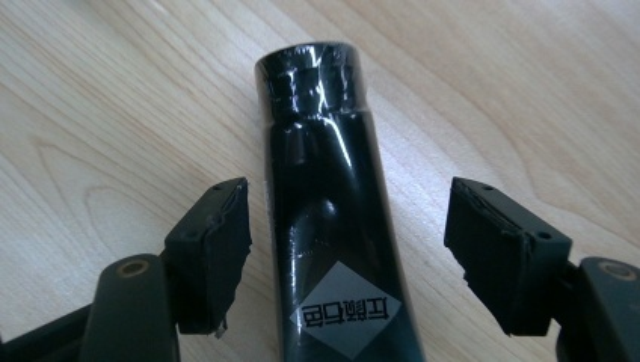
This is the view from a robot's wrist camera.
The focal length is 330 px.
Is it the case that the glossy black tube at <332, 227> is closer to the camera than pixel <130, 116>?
Yes
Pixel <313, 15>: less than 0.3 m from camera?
Yes
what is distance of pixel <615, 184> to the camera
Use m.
0.144
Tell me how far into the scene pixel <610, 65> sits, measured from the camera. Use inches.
5.8
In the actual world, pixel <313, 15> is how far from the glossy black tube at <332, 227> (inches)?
3.7
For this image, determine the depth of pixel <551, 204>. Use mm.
143
